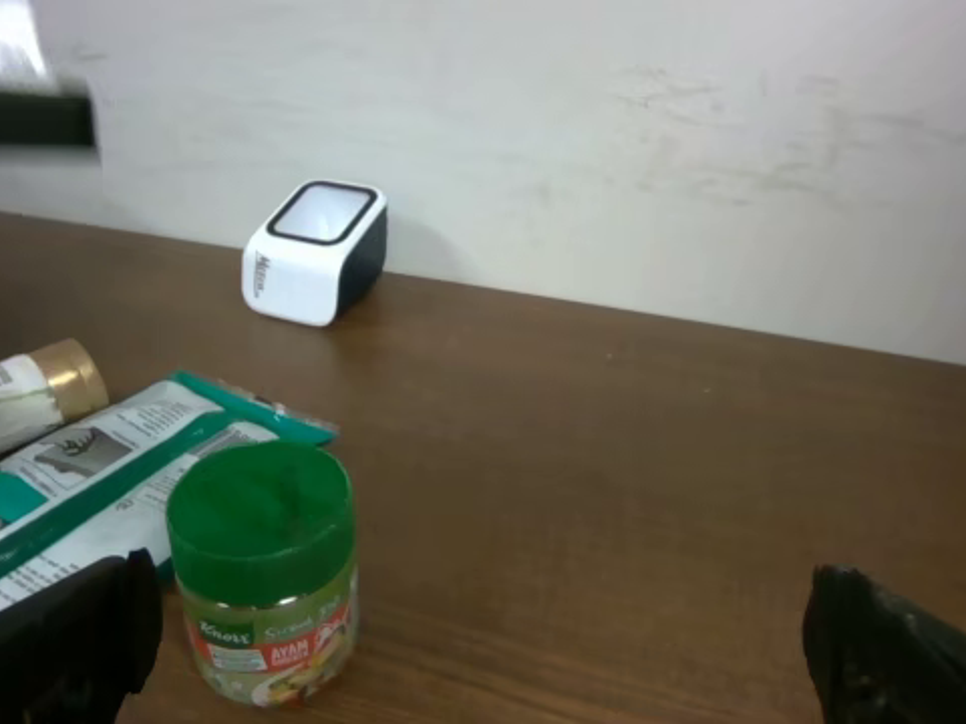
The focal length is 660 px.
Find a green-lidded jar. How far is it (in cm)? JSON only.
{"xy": [260, 501], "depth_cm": 23.5}
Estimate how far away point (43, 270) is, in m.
0.601
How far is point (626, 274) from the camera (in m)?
0.601
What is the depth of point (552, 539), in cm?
34.6
